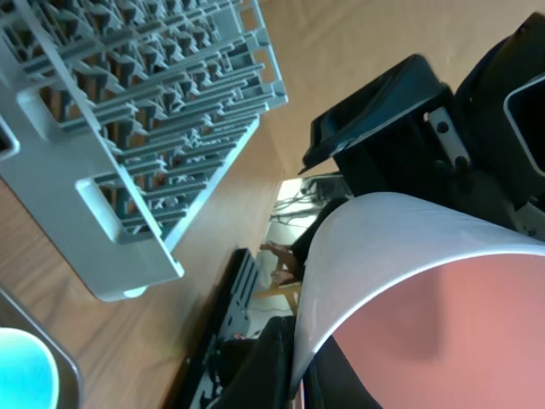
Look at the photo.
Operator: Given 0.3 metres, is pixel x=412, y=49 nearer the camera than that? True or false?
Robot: False
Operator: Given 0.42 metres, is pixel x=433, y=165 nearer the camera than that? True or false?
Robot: True
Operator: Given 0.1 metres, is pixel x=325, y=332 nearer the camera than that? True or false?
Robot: True
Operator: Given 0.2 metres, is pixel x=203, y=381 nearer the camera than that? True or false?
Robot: False
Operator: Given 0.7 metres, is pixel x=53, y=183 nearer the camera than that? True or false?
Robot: True
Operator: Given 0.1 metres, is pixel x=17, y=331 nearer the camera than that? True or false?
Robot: False
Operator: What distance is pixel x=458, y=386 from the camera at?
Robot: About 0.110 metres
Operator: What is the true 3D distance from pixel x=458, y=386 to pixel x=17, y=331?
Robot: About 0.218 metres
